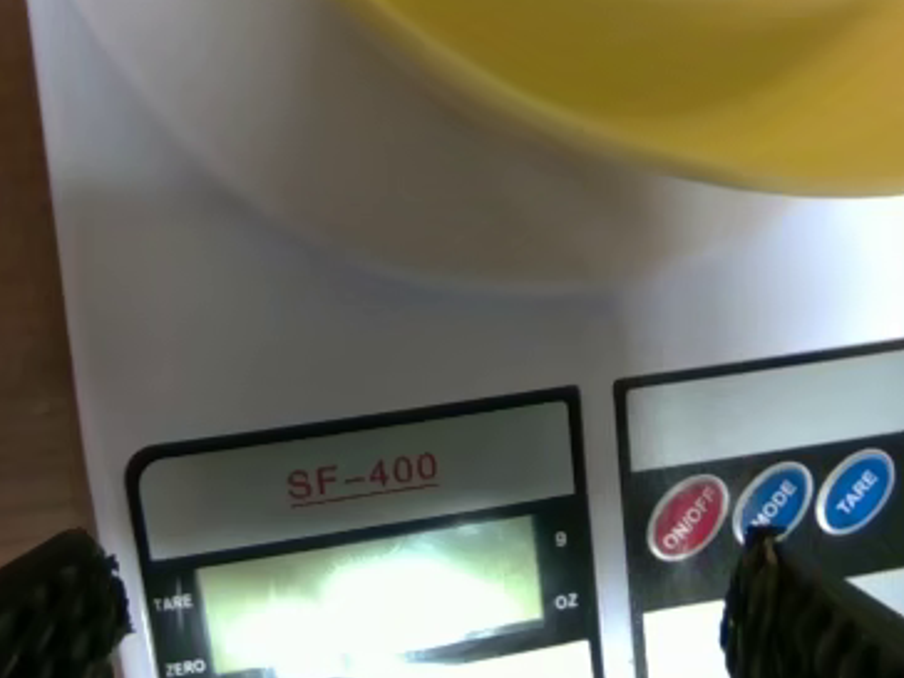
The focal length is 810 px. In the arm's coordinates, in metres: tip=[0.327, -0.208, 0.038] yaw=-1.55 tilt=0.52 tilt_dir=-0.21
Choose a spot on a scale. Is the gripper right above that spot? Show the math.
Scale: pixel (478, 363)
Going straight down, the gripper lands at: (401, 537)
Offset right in the image ~ 0.011 m
Offset up in the image ~ 0.026 m
Image right, in the arm's axes = (cos(yaw), sin(yaw)) = (cos(-1.55), sin(-1.55)) = (0.021, -1.000)
Image up, in the arm's axes = (-sin(yaw), cos(yaw)) = (1.000, 0.021)
Move = offset right * image right + offset up * image up = 0.011 * (0.021, -1.000) + 0.026 * (1.000, 0.021) = (0.026, -0.010) m
Goal = tip + move = (0.327, -0.208) + (0.026, -0.010) = (0.353, -0.218) m
Length of the move = sqrt(0.026**2 + (-0.010)**2) = 0.028 m
Lined up (within 0.02 m)? 0.028 >= 0.02, so no
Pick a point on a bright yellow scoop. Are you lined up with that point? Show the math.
Bright yellow scoop: pixel (776, 23)
Going straight down, the gripper lands at: (401, 537)
Offset right in the image ~ 0.045 m
Offset up in the image ~ 0.071 m
Image right, in the arm's axes = (cos(yaw), sin(yaw)) = (cos(-1.55), sin(-1.55)) = (0.021, -1.000)
Image up, in the arm's axes = (-sin(yaw), cos(yaw)) = (1.000, 0.021)
Move = offset right * image right + offset up * image up = 0.045 * (0.021, -1.000) + 0.071 * (1.000, 0.021) = (0.072, -0.044) m
Goal = tip + move = (0.327, -0.208) + (0.072, -0.044) = (0.399, -0.252) m
Length of the move = sqrt(0.072**2 + (-0.044)**2) = 0.084 m
Lined up (within 0.02 m)? 0.084 >= 0.02, so no
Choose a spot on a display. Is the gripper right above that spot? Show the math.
Display: pixel (321, 614)
Going straight down, the gripper lands at: (401, 537)
Offset right in the image ~ -0.012 m
Offset up in the image ~ -0.013 m
Image right, in the arm's axes = (cos(yaw), sin(yaw)) = (cos(-1.55), sin(-1.55)) = (0.021, -1.000)
Image up, in the arm's axes = (-sin(yaw), cos(yaw)) = (1.000, 0.021)
Move = offset right * image right + offset up * image up = -0.012 * (0.021, -1.000) + (-0.013) * (1.000, 0.021) = (-0.013, 0.012) m
Goal = tip + move = (0.327, -0.208) + (-0.013, 0.012) = (0.314, -0.196) m
Length of the move = sqrt((-0.013)**2 + 0.012**2) = 0.018 m
Lined up (within 0.02 m)? 0.018 < 0.02, so yes
